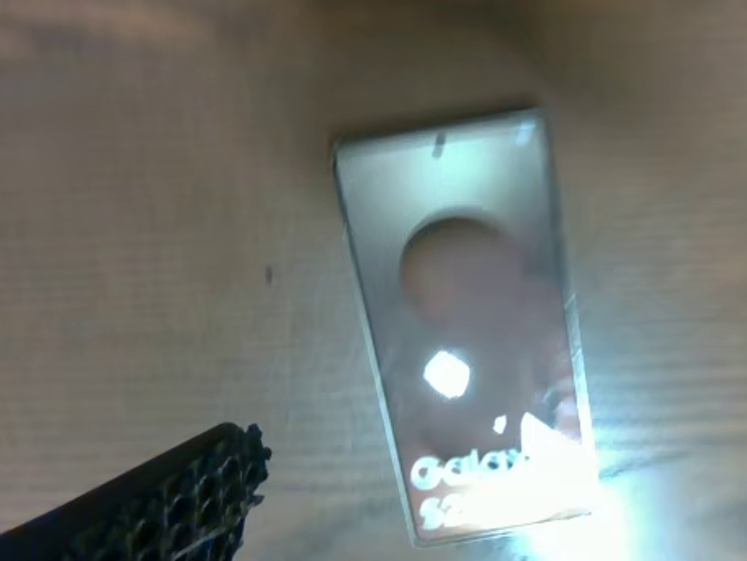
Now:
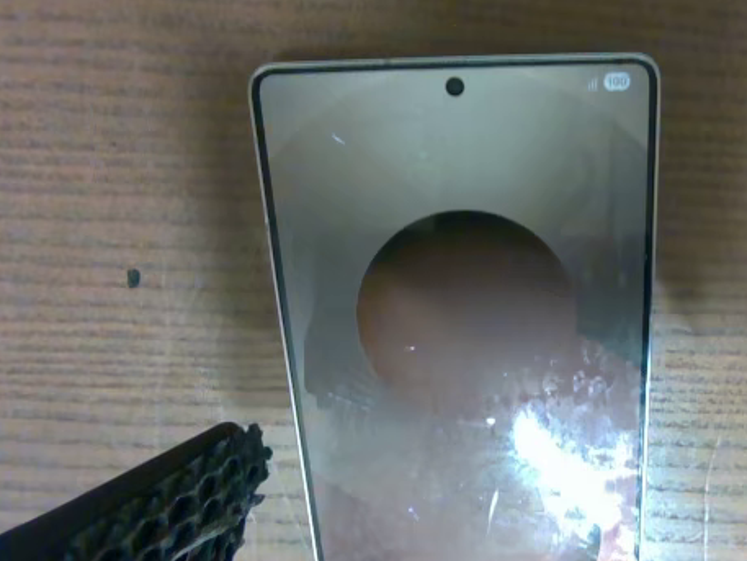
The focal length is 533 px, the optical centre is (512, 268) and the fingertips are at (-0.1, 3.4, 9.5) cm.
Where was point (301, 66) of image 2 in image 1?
[358, 141]
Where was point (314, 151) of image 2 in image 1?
[369, 189]
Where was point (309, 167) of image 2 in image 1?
[367, 199]
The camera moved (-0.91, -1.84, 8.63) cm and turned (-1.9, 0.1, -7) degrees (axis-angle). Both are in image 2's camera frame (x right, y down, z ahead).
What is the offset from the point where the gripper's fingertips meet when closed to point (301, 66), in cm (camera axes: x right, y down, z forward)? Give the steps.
Same point in image 1: (358, 141)
Lens distortion: small
Without the rotation = (358, 141) rotated by (1.9, -0.1, 7) degrees = (373, 104)
Parallax in x = 373 - 301 = 72 px
Pixels from centre = 373 - 512 = -139 px
Depth = (focal length * move right - pixels from centre * move ahead) / parallax = (533 * (-0.91) - (-139) * 8.63) / 72 = (-485.03 - (-1199.57)) / 72 = 714.54 / 72 = 9.9 cm
Right of the camera = (x - centre x) * depth / focal length = (301 - 512) * 9.9 / 533 = -3.9 cm
Down from the camera = (y - centre y) * depth / focal length = (66 - 268) * 9.9 / 533 = -3.8 cm
From the fingertips = (right, down, depth) - fingertips = (-3.9, -3.8, 9.9) - (-0.1, 3.4, 9.5) = (-3.8, -7.2, 0.4) cm
Between the fingers? no
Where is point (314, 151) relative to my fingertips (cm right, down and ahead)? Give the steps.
Same point in image 1: (369, 189)
Lens distortion: small
Without the rotation = (369, 189) rotated by (1.9, -0.1, 7) degrees = (379, 154)
Parallax in x = 379 - 314 = 65 px
Pixels from centre = 379 - 512 = -133 px
Depth = (focal length * move right - pixels from centre * move ahead) / parallax = (533 * (-0.91) - (-133) * 8.63) / 65 = (-485.03 - (-1147.79)) / 65 = 662.76 / 65 = 10.2 cm
Right of the camera = (x - centre x) * depth / focal length = (314 - 512) * 10.2 / 533 = -3.8 cm
Down from the camera = (y - centre y) * depth / focal length = (151 - 268) * 10.2 / 533 = -2.2 cm
From the fingertips = (right, down, depth) - fingertips = (-3.8, -2.2, 10.2) - (-0.1, 3.4, 9.5) = (-3.7, -5.6, 0.7) cm
Between the fingers? no
